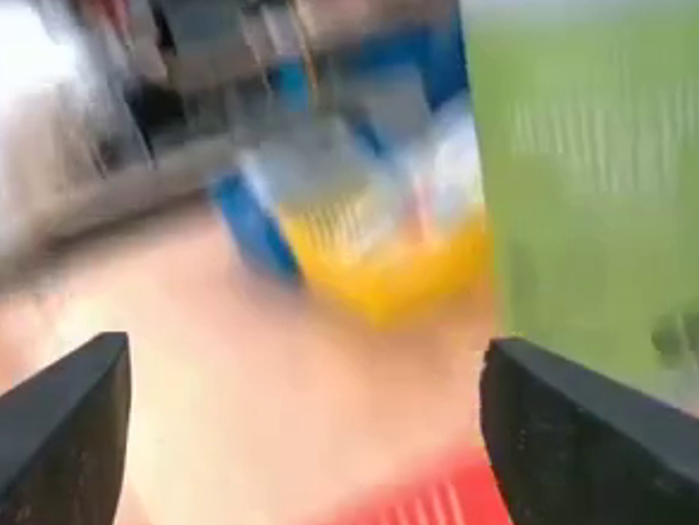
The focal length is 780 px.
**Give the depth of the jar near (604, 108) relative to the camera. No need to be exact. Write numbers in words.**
thirty-two centimetres

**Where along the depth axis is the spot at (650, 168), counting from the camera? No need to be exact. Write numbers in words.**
thirty-three centimetres

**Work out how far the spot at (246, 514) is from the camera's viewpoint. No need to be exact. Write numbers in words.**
thirty-five centimetres

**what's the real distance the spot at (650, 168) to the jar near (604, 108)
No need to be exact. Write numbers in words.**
three centimetres

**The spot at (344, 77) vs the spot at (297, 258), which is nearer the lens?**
the spot at (297, 258)

